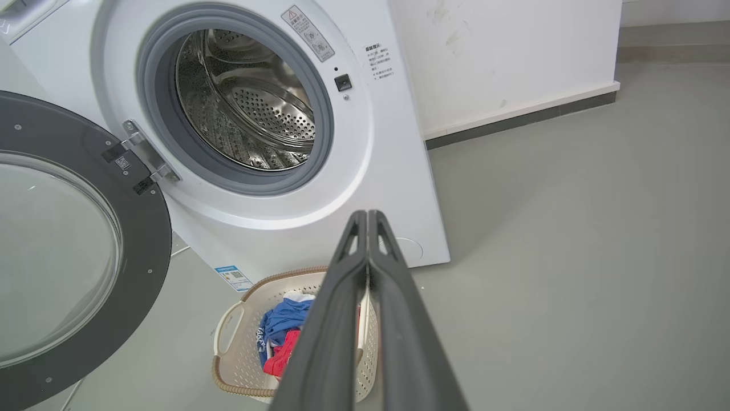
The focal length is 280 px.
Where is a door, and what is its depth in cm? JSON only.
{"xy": [74, 239], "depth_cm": 44.3}
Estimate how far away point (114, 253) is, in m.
0.487
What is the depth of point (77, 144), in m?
0.443
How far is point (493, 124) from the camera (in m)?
1.035
